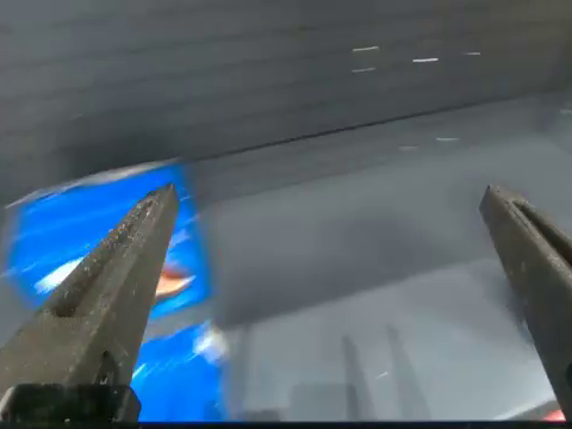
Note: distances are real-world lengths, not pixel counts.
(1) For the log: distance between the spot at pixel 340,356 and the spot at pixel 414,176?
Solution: 233 mm
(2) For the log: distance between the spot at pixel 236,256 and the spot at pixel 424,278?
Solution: 159 mm
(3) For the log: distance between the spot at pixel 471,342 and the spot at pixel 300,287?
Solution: 131 mm
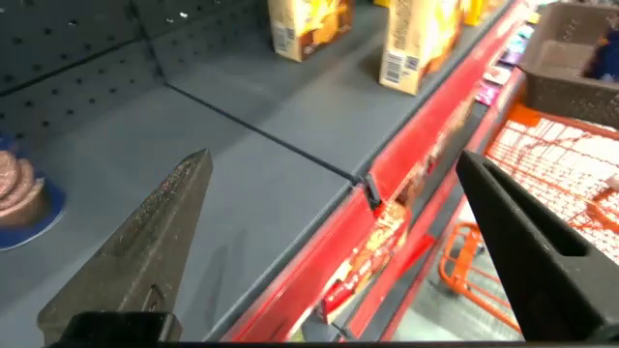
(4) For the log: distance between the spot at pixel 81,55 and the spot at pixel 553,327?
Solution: 430 mm
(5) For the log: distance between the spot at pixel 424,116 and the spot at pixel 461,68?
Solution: 114 mm
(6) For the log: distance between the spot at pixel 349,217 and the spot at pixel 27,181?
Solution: 257 mm
